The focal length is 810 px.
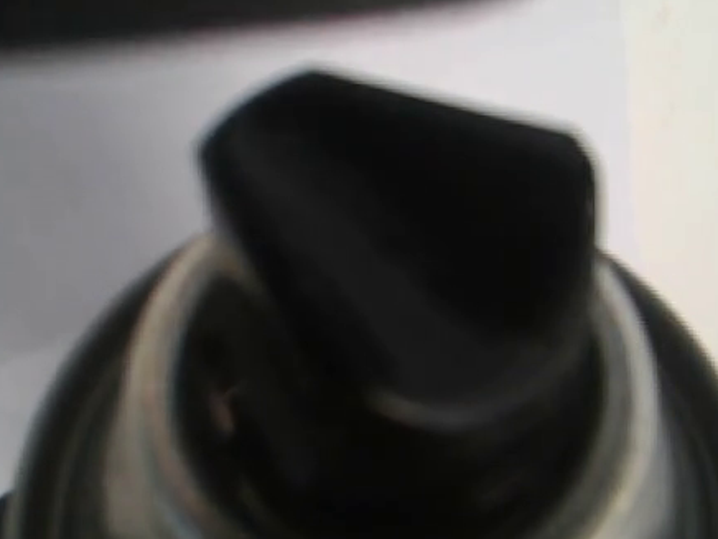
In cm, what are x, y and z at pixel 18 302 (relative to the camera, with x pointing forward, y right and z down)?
(14.8, -6.1, 0.6)

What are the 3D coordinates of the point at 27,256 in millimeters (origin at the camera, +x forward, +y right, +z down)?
(147, -59, -2)

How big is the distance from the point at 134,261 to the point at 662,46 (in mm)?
167

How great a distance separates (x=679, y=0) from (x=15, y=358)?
0.203 meters

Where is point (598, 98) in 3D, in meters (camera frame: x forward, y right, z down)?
(0.225, 0.067, -0.048)

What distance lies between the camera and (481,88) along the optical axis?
0.656ft

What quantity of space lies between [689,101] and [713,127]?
0.017m

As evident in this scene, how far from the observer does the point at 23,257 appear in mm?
147

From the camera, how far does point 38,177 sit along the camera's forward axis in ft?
0.478

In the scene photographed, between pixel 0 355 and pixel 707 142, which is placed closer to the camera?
pixel 0 355

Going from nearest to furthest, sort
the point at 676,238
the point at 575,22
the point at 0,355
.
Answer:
the point at 0,355 < the point at 575,22 < the point at 676,238

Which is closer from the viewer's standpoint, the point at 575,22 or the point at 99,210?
the point at 99,210

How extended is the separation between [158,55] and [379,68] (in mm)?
51

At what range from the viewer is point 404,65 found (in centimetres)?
18.6

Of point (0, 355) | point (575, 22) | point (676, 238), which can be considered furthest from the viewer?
point (676, 238)

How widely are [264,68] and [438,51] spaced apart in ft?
0.151

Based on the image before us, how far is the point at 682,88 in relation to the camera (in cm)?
24.6

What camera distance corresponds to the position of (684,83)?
24.6 centimetres

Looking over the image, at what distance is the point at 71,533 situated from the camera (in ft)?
0.244

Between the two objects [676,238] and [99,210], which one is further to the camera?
[676,238]

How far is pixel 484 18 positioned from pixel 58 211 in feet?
0.360

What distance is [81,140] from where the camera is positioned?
0.488 feet

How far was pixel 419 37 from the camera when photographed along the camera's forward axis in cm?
18.6
